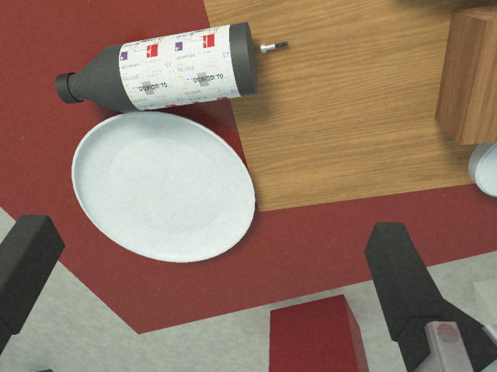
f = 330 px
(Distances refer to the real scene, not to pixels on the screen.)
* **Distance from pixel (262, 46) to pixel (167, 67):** 99 mm
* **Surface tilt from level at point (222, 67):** 7°
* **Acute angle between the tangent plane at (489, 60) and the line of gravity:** 90°
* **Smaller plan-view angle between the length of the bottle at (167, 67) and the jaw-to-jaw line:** 11°
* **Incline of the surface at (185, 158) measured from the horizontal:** 0°
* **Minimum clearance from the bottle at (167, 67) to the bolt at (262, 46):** 7 mm
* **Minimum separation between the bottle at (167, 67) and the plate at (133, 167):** 8 mm
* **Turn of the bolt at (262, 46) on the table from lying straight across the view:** 13°
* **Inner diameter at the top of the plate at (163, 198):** 230 mm
